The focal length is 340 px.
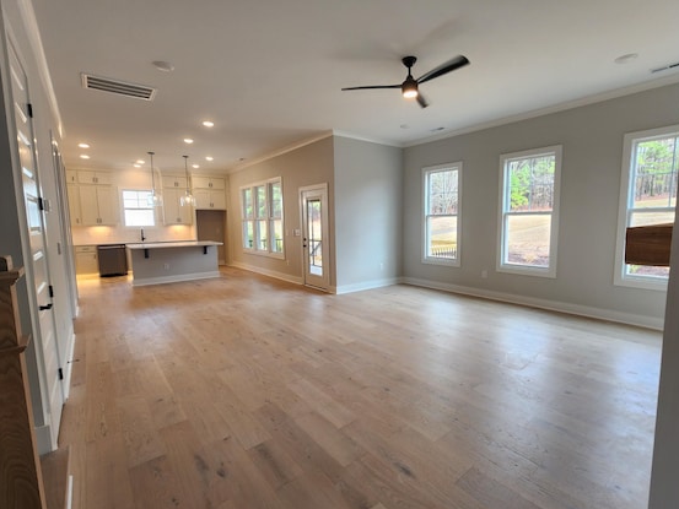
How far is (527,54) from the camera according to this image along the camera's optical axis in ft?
10.9

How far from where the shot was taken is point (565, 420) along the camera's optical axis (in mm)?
2215

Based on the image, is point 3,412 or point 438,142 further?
point 438,142

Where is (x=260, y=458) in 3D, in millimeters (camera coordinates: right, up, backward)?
(-449, -1179, -1953)

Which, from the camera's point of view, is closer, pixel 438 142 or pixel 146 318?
pixel 146 318

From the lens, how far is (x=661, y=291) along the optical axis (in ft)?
12.9

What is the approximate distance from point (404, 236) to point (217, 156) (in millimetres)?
4791

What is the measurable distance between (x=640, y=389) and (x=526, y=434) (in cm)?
129

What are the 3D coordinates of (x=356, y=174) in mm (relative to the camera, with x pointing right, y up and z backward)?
(338, 1481, -6430)

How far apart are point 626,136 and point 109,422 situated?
602 cm

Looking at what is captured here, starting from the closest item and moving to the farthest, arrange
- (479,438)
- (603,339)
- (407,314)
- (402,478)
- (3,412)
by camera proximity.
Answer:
(3,412) → (402,478) → (479,438) → (603,339) → (407,314)

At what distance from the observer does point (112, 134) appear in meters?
6.16

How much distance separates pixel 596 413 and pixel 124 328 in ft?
16.5

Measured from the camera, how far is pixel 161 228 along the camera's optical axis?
9.88 m

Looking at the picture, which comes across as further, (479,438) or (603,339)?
(603,339)

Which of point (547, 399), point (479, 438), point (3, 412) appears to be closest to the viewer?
point (3, 412)

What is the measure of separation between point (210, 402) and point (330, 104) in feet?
12.8

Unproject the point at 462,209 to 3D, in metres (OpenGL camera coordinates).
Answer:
(2.21, 0.80, -6.07)

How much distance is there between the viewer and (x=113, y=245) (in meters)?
8.93

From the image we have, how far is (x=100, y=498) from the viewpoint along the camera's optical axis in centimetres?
170

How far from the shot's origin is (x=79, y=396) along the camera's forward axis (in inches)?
107

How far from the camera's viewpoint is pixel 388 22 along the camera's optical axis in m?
2.82

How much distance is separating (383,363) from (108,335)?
3338 mm
